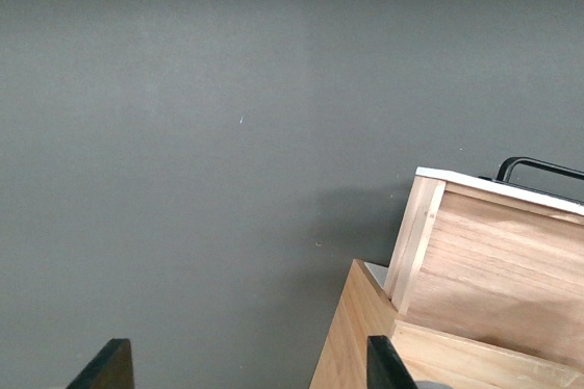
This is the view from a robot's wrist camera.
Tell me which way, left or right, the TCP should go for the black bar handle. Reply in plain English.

The black bar handle is positioned to the gripper's right.

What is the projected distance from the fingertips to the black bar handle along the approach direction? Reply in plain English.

Along the gripper's pointing direction, the black bar handle lies ahead of the fingertips by 262 millimeters.

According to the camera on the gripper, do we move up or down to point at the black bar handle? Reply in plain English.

In the wrist camera frame, the gripper points at the black bar handle by going up.

